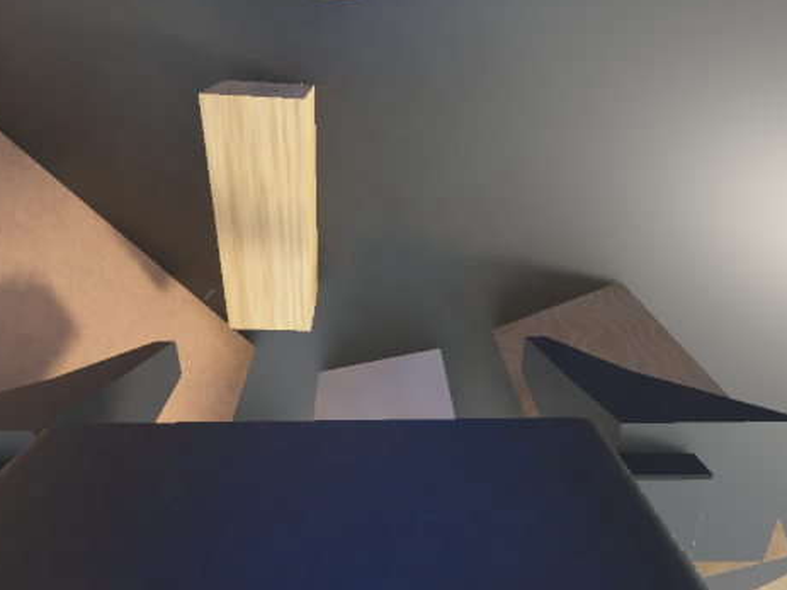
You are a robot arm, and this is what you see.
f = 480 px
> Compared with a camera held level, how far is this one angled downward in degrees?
59°
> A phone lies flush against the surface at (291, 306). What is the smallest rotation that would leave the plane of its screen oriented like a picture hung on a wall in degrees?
90°
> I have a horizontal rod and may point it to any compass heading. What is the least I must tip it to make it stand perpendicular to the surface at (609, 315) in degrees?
0°
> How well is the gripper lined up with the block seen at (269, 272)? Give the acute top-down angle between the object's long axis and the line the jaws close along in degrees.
86°
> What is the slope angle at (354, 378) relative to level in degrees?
90°
